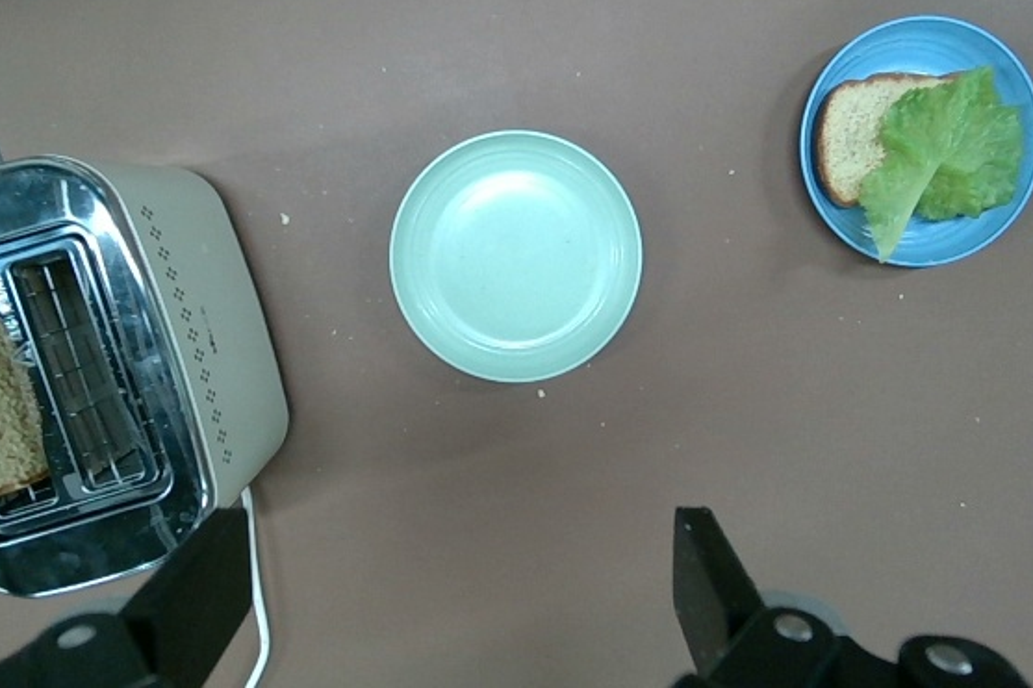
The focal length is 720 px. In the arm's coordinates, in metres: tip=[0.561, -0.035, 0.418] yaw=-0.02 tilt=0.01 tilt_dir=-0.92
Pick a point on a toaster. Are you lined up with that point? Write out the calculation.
Toaster: pixel (110, 269)
Where the gripper would land: (494, 276)
Offset right in the picture ≈ -0.214 m
Offset up in the picture ≈ 0.032 m
Picture right, in the arm's axes = (cos(yaw), sin(yaw)) = (cos(-0.02), sin(-0.02)) = (1.000, -0.020)
Picture up, in the arm's axes = (-sin(yaw), cos(yaw)) = (0.020, 1.000)
Move = offset right × picture right + offset up × picture up = -0.214 × (1.000, -0.020) + 0.032 × (0.020, 1.000) = (-0.213, 0.036) m
Goal = tip + move = (0.561, -0.035) + (-0.213, 0.036) = (0.348, 0.001) m
Length of the move = √((-0.213)² + 0.036²) = 0.216 m
Lined up (within 0.02 m)? 0.216 ≥ 0.02, so no
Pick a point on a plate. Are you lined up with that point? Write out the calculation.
Plate: pixel (514, 243)
Where the gripper would land: (494, 276)
Offset right in the picture ≈ 0.016 m
Offset up in the picture ≈ 0.026 m
Picture right, in the arm's axes = (cos(yaw), sin(yaw)) = (cos(-0.02), sin(-0.02)) = (1.000, -0.020)
Picture up, in the arm's axes = (-sin(yaw), cos(yaw)) = (0.020, 1.000)
Move = offset right × picture right + offset up × picture up = 0.016 × (1.000, -0.020) + 0.026 × (0.020, 1.000) = (0.017, 0.026) m
Goal = tip + move = (0.561, -0.035) + (0.017, 0.026) = (0.578, -0.009) m
Length of the move = √(0.017² + 0.026²) = 0.031 m
Lined up (within 0.02 m)? 0.031 ≥ 0.02, so no
